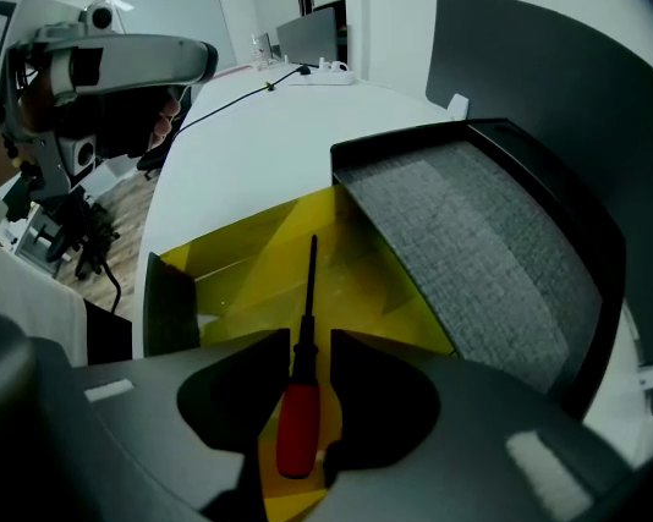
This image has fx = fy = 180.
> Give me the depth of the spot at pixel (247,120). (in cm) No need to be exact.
Maybe 31 centimetres.
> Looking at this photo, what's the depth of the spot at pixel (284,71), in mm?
The camera is 593 millimetres from the spot at pixel (284,71).
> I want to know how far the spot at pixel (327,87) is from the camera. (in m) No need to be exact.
Roughly 0.39 metres from the viewpoint.
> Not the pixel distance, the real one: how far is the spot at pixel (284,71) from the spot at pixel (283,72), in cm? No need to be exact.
Close to 4 centimetres.
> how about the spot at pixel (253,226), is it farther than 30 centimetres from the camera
No
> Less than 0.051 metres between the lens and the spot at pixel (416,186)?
No
